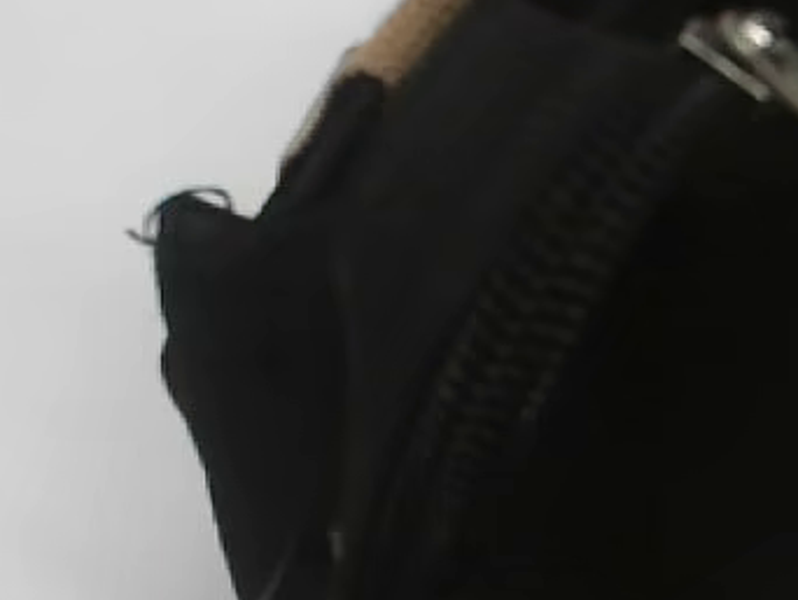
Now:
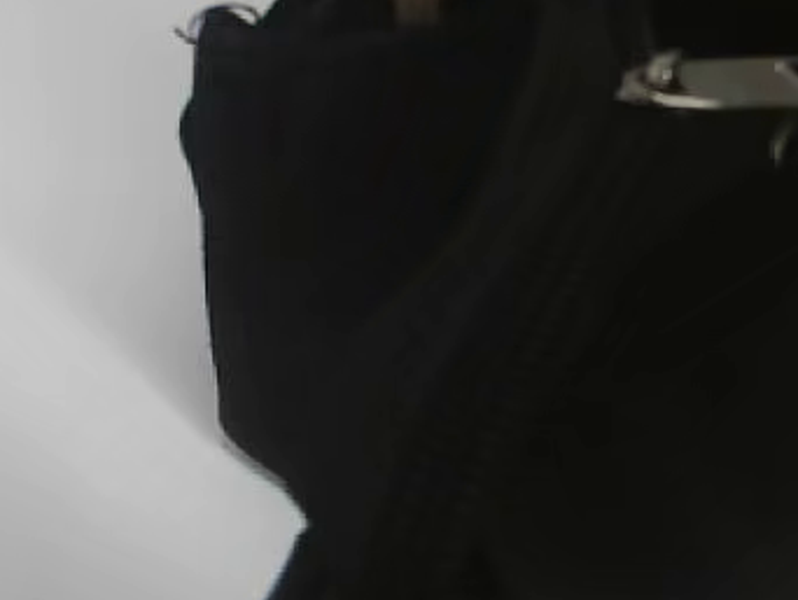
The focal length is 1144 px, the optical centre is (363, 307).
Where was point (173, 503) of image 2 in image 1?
out of view
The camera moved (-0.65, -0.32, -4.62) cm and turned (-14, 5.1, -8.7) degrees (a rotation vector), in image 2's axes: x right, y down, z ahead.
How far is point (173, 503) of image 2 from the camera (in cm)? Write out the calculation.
In image 1: out of view, so can't triangulate
Depth ≈ 32.3 cm
